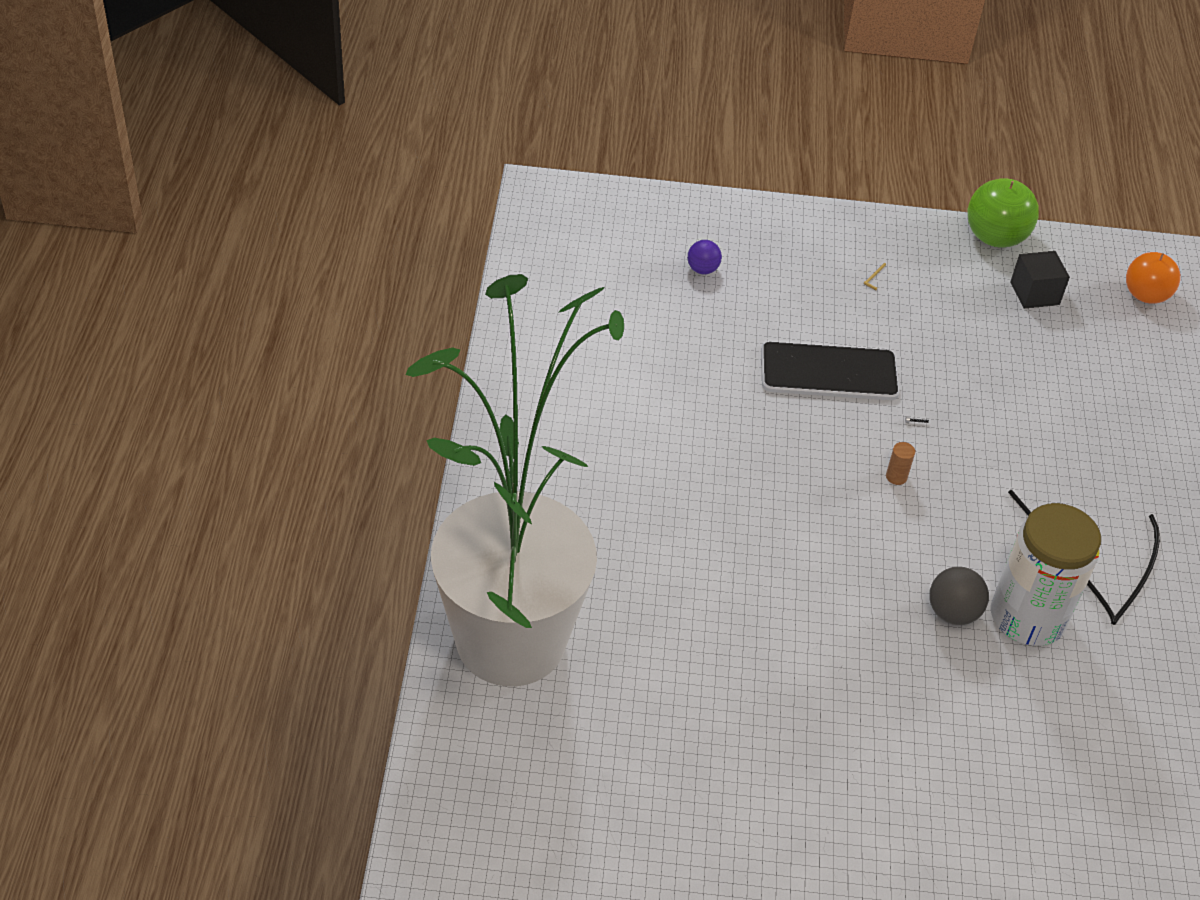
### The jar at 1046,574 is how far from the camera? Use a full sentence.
From the viewpoint of this photo, the jar at 1046,574 is 1.59 meters away.

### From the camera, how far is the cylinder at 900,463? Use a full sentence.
In camera coordinates, the cylinder at 900,463 has a depth of 1.78 meters.

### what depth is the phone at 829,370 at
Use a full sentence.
The distance between the lens and the phone at 829,370 is 1.90 meters.

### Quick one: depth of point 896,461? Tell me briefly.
The camera's distance to point 896,461 comes out to 1.78 meters.

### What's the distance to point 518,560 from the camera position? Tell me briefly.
The depth of point 518,560 is 1.54 meters.

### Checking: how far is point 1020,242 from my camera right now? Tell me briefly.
Point 1020,242 sits 2.04 meters from the camera.

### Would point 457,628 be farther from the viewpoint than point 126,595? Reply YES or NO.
NO

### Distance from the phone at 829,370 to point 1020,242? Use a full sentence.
The distance separating point 1020,242 and the phone at 829,370 is roughly 0.32 meters.

